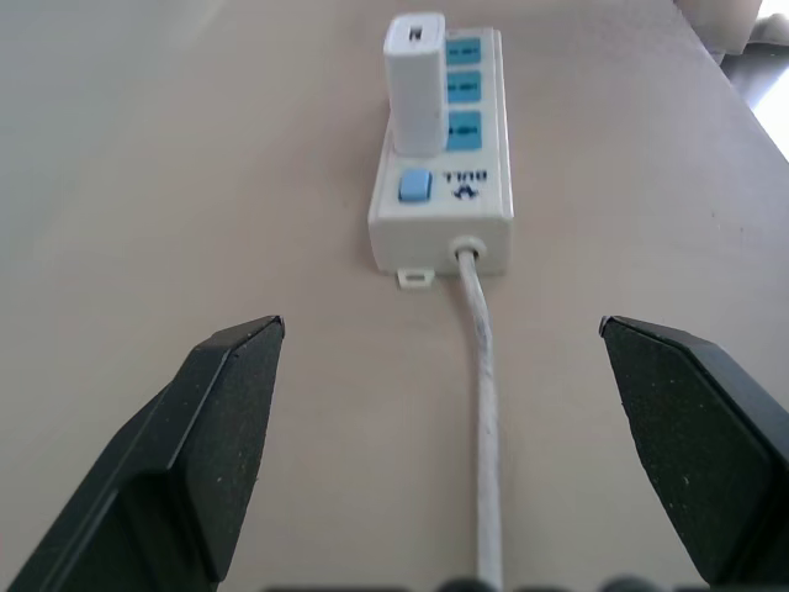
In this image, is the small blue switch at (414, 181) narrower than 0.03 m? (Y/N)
Y.
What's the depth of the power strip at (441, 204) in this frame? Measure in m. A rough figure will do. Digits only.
0.20
